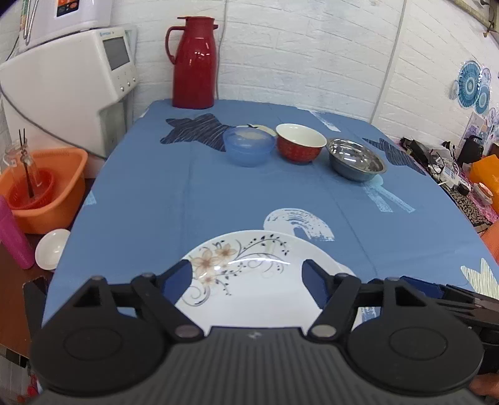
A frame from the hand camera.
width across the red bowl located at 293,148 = 8.8 cm
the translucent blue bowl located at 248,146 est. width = 8.9 cm
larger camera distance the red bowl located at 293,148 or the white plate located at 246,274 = the red bowl
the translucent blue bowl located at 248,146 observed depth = 43.2 cm
